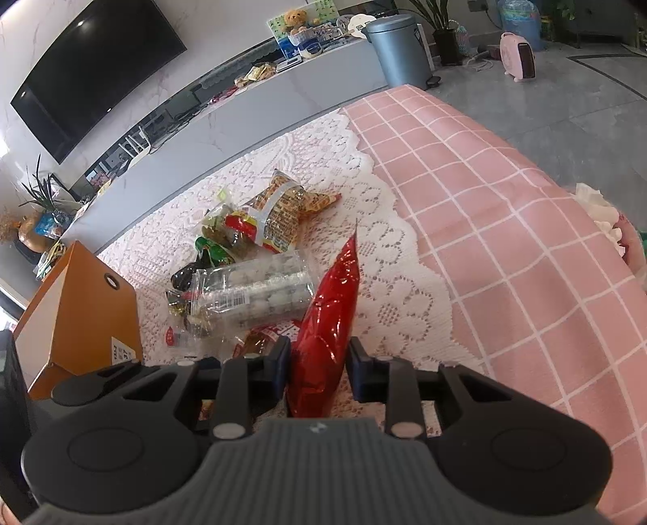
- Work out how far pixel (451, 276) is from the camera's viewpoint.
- 205 mm
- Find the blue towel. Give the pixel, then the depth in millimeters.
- I can't spot any blue towel.
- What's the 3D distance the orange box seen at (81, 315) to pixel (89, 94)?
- 1859 mm
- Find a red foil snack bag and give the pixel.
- (329, 299)
